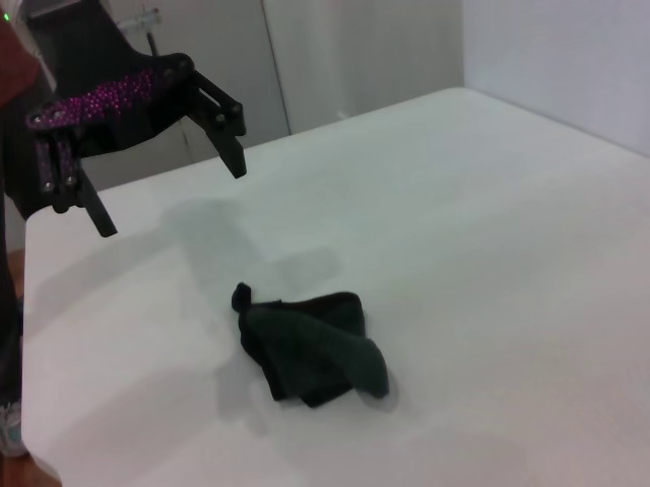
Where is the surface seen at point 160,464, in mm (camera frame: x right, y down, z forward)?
(-105, 134, 380)

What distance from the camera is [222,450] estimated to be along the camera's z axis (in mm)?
383

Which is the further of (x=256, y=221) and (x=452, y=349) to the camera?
(x=256, y=221)

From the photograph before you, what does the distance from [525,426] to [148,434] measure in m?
0.237

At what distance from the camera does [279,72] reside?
198.0 centimetres

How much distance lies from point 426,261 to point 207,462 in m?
0.244

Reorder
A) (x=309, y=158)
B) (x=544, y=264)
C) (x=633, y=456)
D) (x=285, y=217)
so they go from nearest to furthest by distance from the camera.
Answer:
(x=633, y=456), (x=544, y=264), (x=285, y=217), (x=309, y=158)

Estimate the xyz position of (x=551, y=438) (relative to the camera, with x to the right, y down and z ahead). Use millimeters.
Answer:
(127, 112, 358)

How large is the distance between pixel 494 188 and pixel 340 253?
176 mm

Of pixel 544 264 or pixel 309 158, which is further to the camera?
pixel 309 158

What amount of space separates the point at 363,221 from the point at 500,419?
0.263 metres

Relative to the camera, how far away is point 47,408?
436 mm

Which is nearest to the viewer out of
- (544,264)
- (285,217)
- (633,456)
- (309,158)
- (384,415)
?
(633,456)

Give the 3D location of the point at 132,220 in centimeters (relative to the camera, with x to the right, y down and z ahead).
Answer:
(-21.3, -2.6, 66.0)

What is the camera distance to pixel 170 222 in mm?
646

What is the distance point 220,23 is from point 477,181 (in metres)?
1.458

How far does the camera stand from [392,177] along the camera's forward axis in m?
0.663

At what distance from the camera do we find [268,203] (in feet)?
2.136

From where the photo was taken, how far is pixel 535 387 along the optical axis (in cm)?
39.1

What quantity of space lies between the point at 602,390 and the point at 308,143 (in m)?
0.488

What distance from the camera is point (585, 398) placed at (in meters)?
0.379

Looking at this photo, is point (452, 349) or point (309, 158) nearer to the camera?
point (452, 349)

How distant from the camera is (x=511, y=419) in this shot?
0.373 meters
